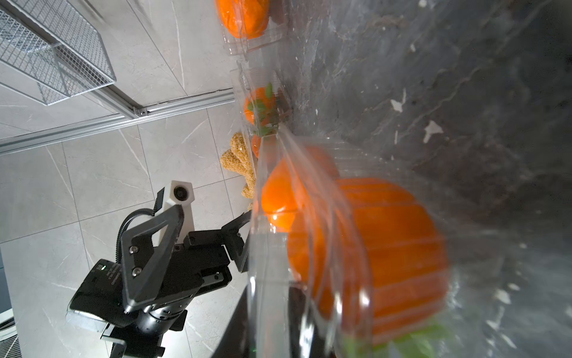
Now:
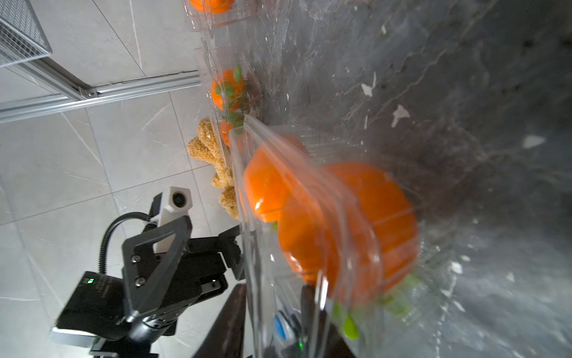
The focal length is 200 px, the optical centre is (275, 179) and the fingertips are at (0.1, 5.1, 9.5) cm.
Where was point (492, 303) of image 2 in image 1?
[548, 342]
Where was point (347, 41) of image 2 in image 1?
[375, 59]
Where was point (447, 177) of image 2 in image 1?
[486, 196]
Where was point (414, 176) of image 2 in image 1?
[447, 194]
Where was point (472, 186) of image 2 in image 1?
[517, 207]
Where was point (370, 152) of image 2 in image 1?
[400, 168]
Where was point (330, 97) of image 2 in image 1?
[359, 112]
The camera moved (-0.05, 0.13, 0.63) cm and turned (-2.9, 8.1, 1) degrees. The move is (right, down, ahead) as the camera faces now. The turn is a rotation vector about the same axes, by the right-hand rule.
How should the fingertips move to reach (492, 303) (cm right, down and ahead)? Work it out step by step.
In image 1: (548, 342)
Lens distortion: small
Without the rotation = (548, 342) rotated by (2.9, -8.1, -1) degrees = (475, 299)
Parallax in x = 475 - 492 = -17 px
Pixels from centre = 475 - 275 = 200 px
Depth = (focal length * move right - pixels from centre * move ahead) / parallax = (200 * (-0.05) - 200 * 0.63) / (-17) = (-10 - 126) / (-17) = -136 / (-17) = 8.0 cm
Right of the camera: about 8.7 cm
Down from the camera: about 4.6 cm
Offset = (right, down, depth) - fingertips = (8.7, 4.6, 8.0) - (0.1, 5.1, 9.5) = (8.6, -0.5, -1.5) cm
Is that point where the fingertips would close? no
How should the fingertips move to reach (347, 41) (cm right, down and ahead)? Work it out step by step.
In image 1: (375, 59)
Lens distortion: small
Without the rotation = (375, 59) rotated by (2.9, -8.1, -1) degrees = (342, 51)
Parallax in y = 51 - 41 = 10 px
Pixels from centre = 51 - 179 = -128 px
Depth = (focal length * move down - pixels from centre * move ahead) / parallax = (200 * 0.13 - (-128) * 0.63) / 10 = (26 - (-80.64)) / 10 = 106.64 / 10 = 10.7 cm
Right of the camera: about 3.9 cm
Down from the camera: about -6.9 cm
Offset = (right, down, depth) - fingertips = (3.9, -6.9, 10.7) - (0.1, 5.1, 9.5) = (3.8, -12.0, 1.2) cm
Is that point where the fingertips would close? no
